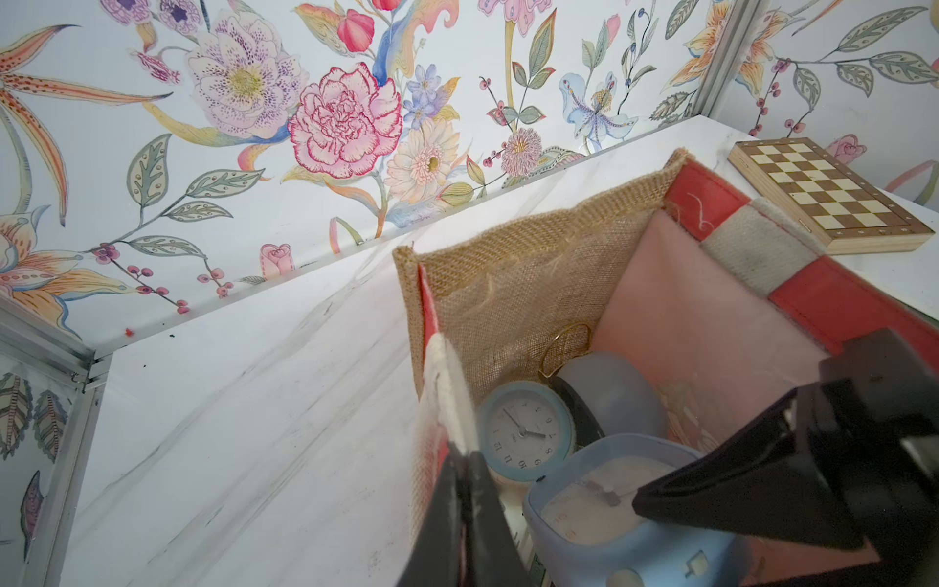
1. how much to nudge the hand left or right for the blue-rimmed alarm clock @ (523, 417)
[A] right: 46 mm
[B] left: 46 mm
[A] right: 46 mm
2. Depth estimate for the blue-rimmed alarm clock @ (523, 417), please.
[A] 880 mm
[B] 478 mm
[C] 259 mm
[D] 1621 mm
[C] 259 mm
